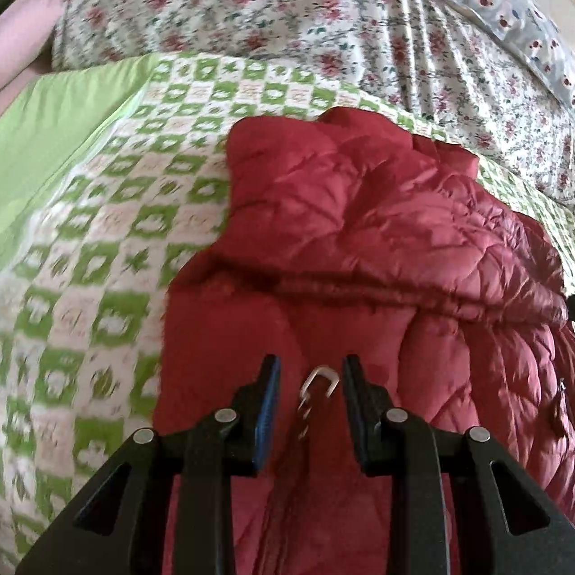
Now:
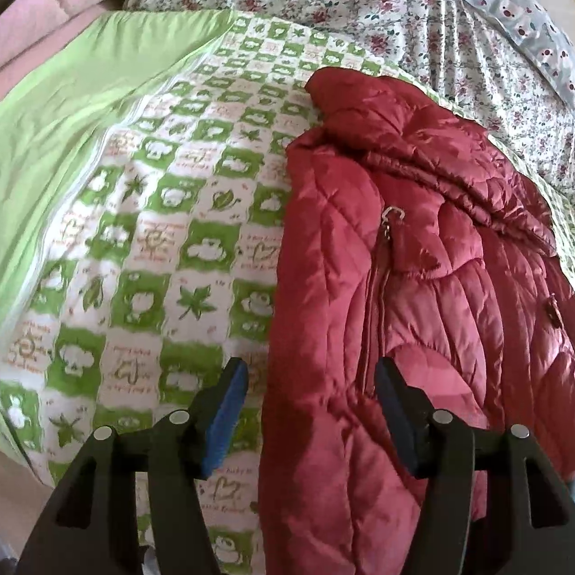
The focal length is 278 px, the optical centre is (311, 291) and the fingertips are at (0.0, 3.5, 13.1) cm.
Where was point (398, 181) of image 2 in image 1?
[336, 311]
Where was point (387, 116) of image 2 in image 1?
[316, 201]
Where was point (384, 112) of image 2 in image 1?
[310, 195]
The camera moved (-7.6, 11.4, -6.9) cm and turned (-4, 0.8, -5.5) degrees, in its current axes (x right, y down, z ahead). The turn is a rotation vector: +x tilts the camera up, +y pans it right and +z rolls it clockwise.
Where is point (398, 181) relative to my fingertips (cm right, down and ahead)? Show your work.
Same point in image 1: (336, 311)
Lens distortion: too large to triangulate
Depth ≈ 25.6 cm
Right of the camera ≈ 8.9 cm
Down from the camera ≈ -11.1 cm
Offset = (right, down, depth) − fingertips = (8.9, -11.1, 25.6) − (0.0, 3.5, 13.1) = (8.9, -14.6, 12.5) cm
Between the fingers? no
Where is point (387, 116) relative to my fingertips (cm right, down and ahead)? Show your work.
Same point in image 1: (316, 201)
Lens distortion: too large to triangulate
Depth ≈ 25.0 cm
Right of the camera ≈ 8.3 cm
Down from the camera ≈ -18.9 cm
Offset = (right, down, depth) − fingertips = (8.3, -18.9, 25.0) − (0.0, 3.5, 13.1) = (8.3, -22.4, 11.9) cm
Between the fingers? no
